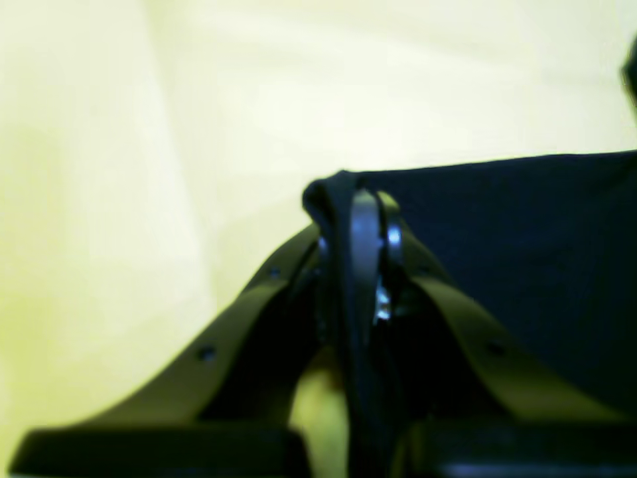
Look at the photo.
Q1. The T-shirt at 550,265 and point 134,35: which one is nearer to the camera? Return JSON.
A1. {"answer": "point 134,35"}

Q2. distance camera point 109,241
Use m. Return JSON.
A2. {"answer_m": 0.111}

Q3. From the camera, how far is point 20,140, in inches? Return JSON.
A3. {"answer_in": 4.2}

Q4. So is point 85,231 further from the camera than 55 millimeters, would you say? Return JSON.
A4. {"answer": true}

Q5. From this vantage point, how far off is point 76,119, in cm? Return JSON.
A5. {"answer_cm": 11.3}

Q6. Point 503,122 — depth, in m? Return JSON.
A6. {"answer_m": 0.217}

